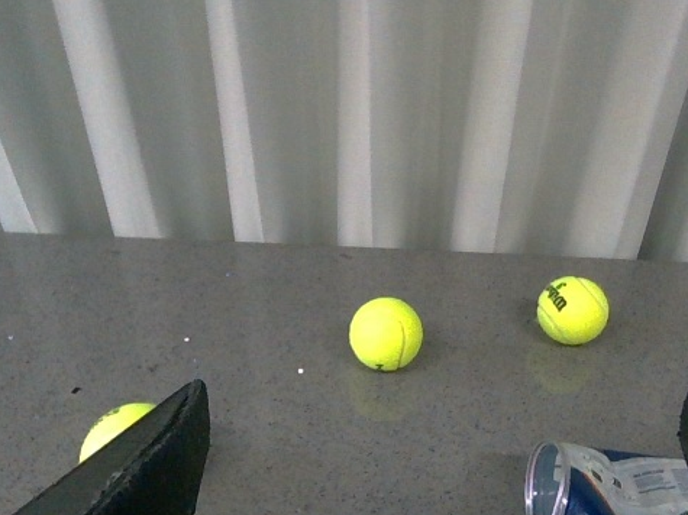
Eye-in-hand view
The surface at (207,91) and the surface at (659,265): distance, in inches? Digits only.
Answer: 23.5
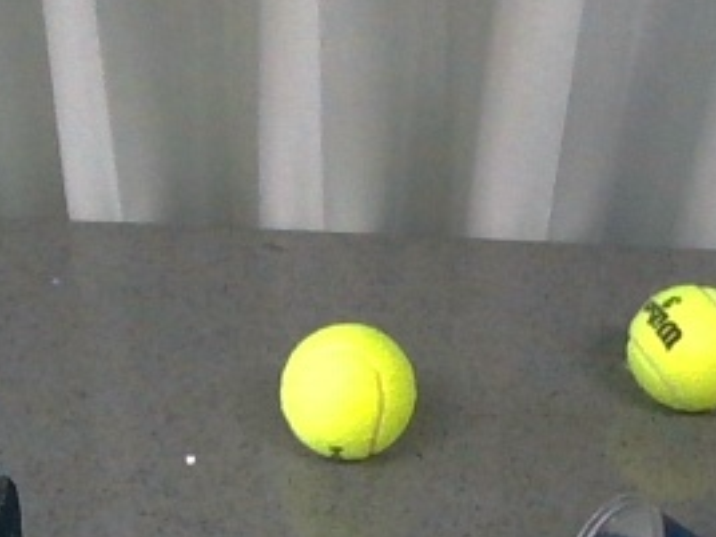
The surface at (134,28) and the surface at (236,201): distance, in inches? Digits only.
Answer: 5.6
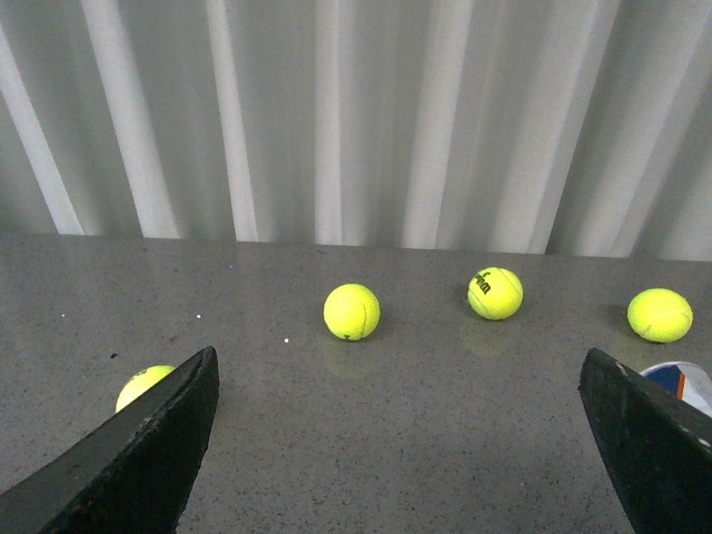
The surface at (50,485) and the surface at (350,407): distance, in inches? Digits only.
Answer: 15.9
